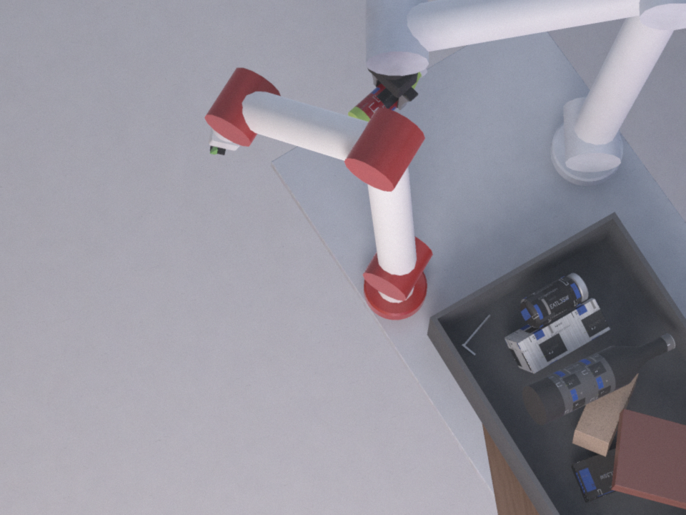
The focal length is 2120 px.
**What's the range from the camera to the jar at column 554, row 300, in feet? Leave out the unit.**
12.6

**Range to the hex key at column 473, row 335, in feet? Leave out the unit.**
13.0

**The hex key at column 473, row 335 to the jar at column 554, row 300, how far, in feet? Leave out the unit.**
0.6

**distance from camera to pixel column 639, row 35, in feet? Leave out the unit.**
11.4

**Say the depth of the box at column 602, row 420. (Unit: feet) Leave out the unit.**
12.6

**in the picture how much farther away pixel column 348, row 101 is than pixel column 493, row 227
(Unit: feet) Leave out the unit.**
3.2

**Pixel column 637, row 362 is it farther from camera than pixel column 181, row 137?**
no

